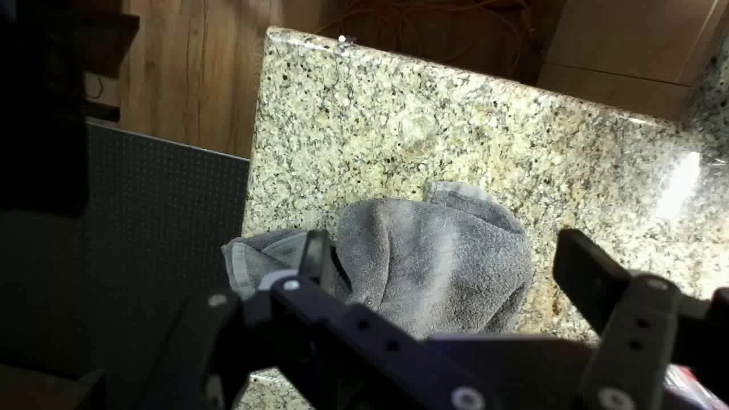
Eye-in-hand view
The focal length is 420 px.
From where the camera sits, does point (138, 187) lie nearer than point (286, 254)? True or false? false
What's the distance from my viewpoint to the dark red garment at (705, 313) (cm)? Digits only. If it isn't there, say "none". none
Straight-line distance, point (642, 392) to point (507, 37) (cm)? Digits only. 141.8
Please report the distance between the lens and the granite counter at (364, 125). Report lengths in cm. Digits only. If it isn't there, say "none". 58.1
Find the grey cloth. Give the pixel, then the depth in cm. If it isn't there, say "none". (444, 256), 57.3 centimetres
